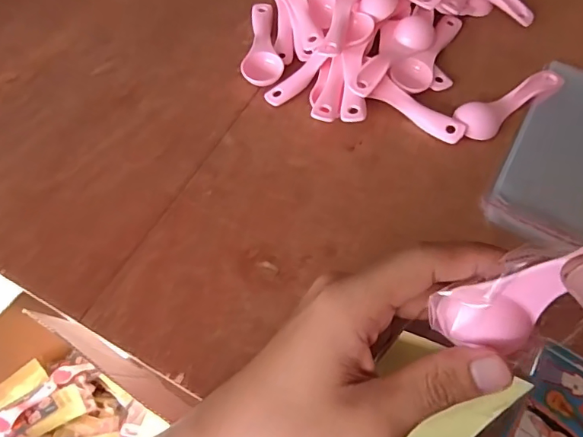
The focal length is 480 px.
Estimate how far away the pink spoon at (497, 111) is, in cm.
40.6
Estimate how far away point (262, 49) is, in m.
0.440
